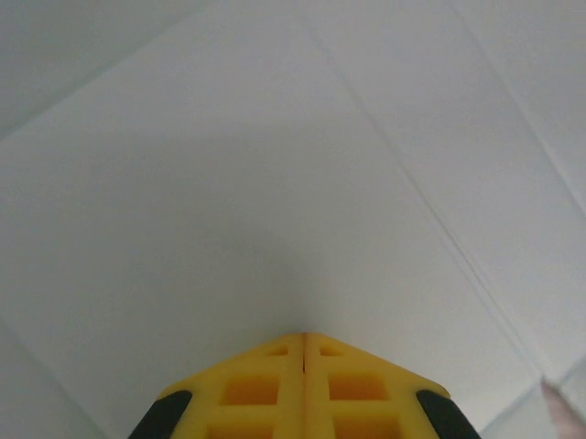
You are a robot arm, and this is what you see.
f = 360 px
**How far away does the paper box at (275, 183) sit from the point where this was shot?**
9.4 centimetres

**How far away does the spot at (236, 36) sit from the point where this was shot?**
9.1 centimetres

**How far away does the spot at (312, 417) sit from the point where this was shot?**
5.6 centimetres

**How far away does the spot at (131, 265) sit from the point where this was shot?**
8.9 centimetres

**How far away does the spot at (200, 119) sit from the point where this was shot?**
9.0 centimetres

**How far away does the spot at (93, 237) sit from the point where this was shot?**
8.7 centimetres

